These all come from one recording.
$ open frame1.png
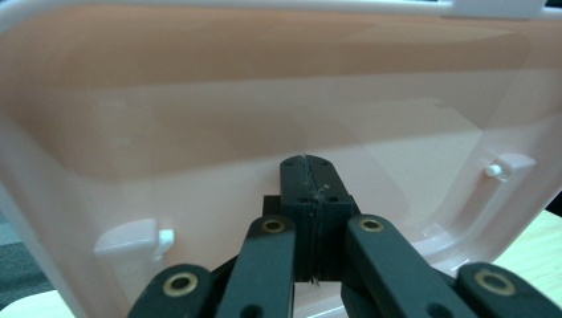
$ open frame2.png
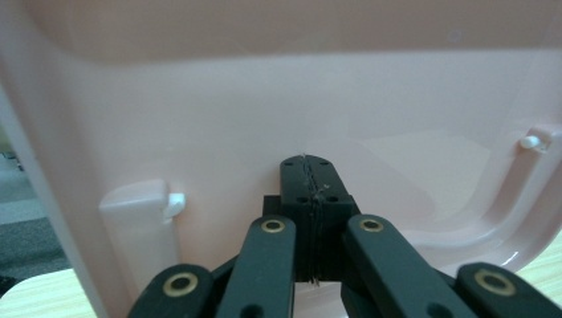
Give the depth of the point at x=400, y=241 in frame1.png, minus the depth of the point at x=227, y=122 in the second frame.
-48 mm
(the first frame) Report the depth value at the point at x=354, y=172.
170 mm
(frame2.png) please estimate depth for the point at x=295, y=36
100 mm
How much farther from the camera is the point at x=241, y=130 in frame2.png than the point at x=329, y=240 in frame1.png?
35 mm
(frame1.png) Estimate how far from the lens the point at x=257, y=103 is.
116 mm
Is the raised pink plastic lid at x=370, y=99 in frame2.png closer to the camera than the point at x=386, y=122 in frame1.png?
Yes
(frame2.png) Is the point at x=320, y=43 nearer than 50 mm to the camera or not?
No
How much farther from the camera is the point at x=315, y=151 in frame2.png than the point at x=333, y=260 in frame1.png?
52 mm
